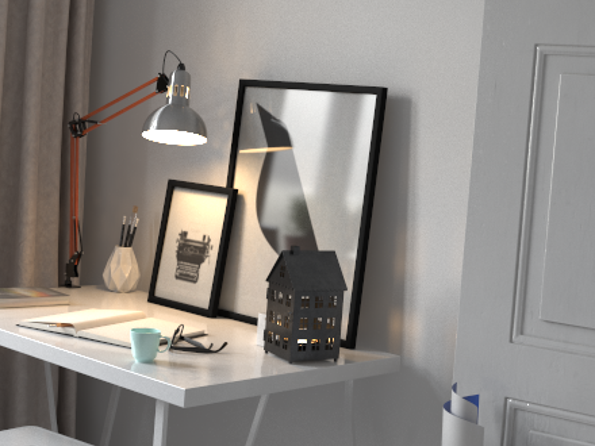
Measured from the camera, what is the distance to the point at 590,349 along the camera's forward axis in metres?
2.33

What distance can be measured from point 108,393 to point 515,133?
67.2 inches

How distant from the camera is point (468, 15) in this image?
2.66 m

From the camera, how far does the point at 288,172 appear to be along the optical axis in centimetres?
298

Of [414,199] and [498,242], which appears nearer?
[498,242]

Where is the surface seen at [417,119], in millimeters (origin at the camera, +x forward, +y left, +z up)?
(2763, -278, 240)

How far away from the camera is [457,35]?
268 cm

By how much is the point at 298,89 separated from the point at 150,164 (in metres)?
0.66

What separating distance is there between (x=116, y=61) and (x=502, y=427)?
5.63ft

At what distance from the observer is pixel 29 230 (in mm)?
3400

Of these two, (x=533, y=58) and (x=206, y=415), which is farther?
(x=206, y=415)

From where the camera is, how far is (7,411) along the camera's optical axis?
3.47 metres

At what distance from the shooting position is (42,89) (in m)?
3.48

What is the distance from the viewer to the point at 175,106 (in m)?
3.01

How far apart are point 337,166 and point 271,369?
1.89 feet

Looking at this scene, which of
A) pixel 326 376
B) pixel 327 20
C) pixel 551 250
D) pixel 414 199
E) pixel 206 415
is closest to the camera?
pixel 551 250

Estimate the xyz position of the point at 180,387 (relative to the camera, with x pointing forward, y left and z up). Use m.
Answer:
(2.32, 0.22, -0.31)

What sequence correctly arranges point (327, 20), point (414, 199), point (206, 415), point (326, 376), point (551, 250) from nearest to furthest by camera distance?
point (551, 250), point (326, 376), point (414, 199), point (327, 20), point (206, 415)

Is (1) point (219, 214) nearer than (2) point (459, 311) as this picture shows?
No

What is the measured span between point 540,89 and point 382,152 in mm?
559

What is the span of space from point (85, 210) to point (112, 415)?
634 mm

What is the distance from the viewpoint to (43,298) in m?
3.08

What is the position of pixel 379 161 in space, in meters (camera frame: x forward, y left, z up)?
(2.85, -0.20, 0.15)
